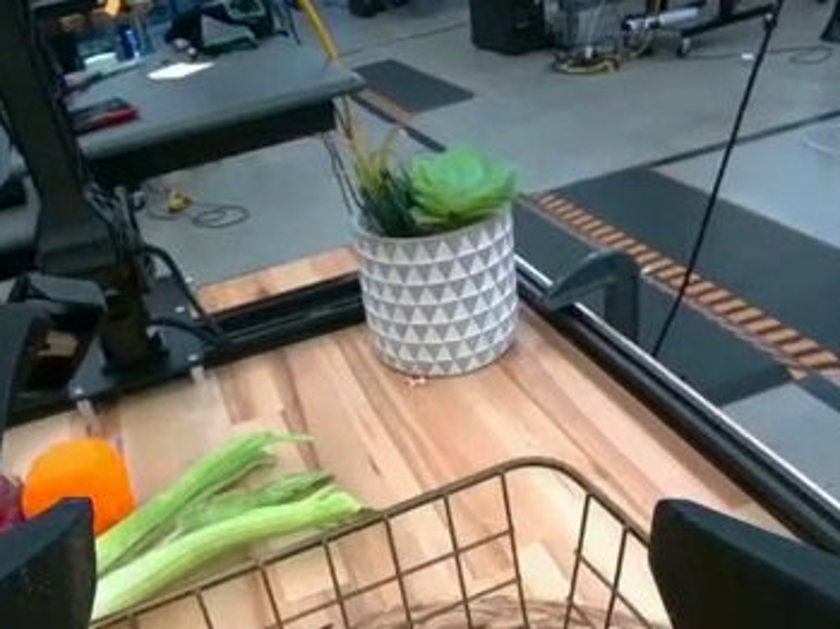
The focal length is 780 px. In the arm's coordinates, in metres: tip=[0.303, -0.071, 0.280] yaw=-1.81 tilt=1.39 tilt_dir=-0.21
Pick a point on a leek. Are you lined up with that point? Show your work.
Leek: at (226, 514)
Going straight down, the gripper lands: below the image
Error right in the image ≈ -0.115 m
Error up in the image ≈ 0.316 m
Image right, in the arm's axes = (cos(yaw), sin(yaw)) = (cos(-1.81), sin(-1.81)) = (-0.237, -0.972)
Image up, in the arm's axes = (-sin(yaw), cos(yaw)) = (0.972, -0.237)
Move = error right * image right + error up * image up = -0.115 * (-0.237, -0.972) + 0.316 * (0.972, -0.237) = (0.334, 0.037) m
Target = tip + move = (0.303, -0.071) + (0.334, 0.037) = (0.637, -0.034) m
Distance to move = sqrt(0.334^2 + 0.037^2) = 0.336 m
Lined up (within 0.02 m)? 0.336 >= 0.02, so no
